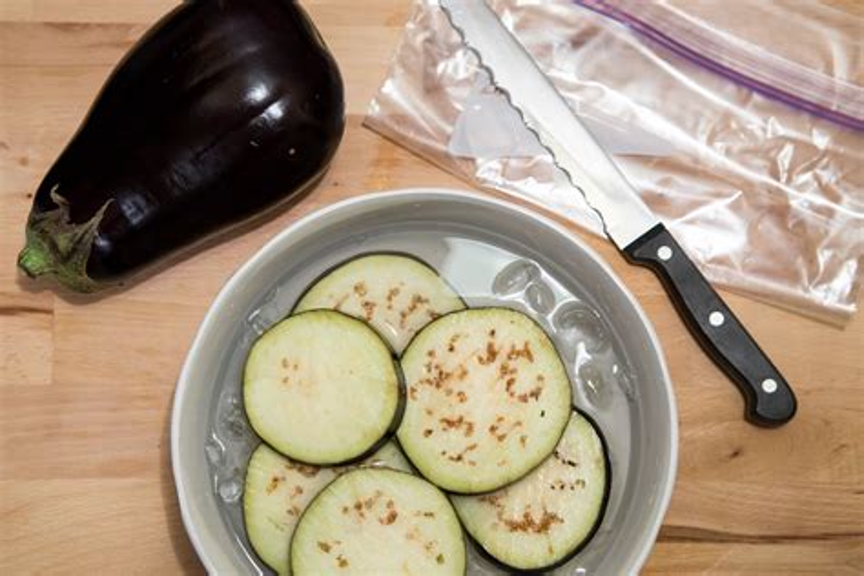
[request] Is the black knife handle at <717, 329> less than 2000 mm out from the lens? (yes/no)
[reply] Yes.
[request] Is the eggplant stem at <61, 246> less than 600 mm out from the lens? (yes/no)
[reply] No.
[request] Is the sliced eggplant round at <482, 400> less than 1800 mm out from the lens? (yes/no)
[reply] Yes.
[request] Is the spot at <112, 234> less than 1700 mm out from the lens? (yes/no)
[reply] Yes.
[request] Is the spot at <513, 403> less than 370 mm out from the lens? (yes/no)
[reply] No.
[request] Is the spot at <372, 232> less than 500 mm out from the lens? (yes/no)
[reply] No.
